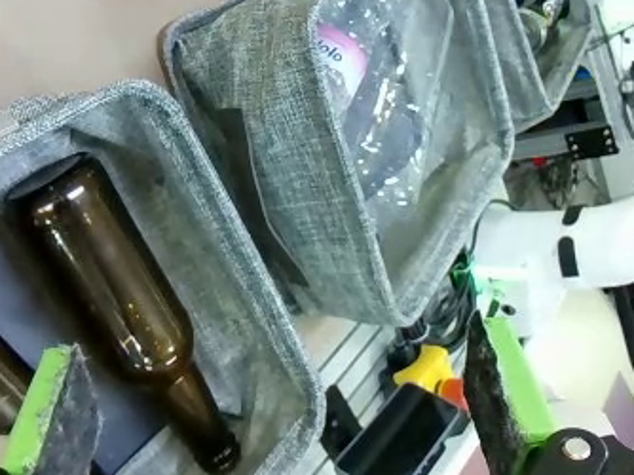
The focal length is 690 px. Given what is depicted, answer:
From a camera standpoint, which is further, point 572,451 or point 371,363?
point 371,363

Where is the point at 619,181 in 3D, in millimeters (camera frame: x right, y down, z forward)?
(910, -150, 1930)

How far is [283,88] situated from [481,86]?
1.001 feet

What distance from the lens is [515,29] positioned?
650mm

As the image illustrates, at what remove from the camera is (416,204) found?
58.3cm

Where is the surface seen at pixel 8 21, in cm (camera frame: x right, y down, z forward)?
(-16.6, -11.5, 33.3)

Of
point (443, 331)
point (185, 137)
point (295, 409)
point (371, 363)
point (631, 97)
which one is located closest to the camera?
point (185, 137)

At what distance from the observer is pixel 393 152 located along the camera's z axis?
596 millimetres

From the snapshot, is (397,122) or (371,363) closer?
(397,122)

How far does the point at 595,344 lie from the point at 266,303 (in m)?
0.912

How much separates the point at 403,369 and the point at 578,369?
0.398 meters

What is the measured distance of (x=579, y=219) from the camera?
0.884 m

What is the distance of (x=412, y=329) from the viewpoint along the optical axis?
846mm

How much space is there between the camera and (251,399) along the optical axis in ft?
1.335

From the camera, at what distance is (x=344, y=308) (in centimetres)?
44.9

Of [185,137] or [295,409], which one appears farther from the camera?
[295,409]

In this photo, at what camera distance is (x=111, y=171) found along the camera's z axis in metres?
0.360

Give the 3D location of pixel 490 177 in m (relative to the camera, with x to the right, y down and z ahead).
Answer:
(0.154, -0.050, 0.593)

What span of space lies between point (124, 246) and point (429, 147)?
373mm

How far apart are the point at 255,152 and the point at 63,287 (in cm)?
13.5

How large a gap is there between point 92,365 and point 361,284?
0.167m

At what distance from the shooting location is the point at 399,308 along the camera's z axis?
45.6cm

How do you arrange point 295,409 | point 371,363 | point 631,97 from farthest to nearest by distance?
point 631,97, point 371,363, point 295,409
